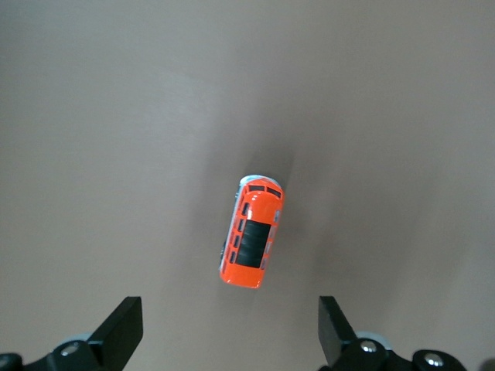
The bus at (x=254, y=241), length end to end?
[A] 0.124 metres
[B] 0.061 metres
A

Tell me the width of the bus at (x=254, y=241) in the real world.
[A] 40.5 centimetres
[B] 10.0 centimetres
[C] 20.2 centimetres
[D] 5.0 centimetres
D

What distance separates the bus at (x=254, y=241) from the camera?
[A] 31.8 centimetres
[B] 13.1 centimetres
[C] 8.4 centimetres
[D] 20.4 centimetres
A

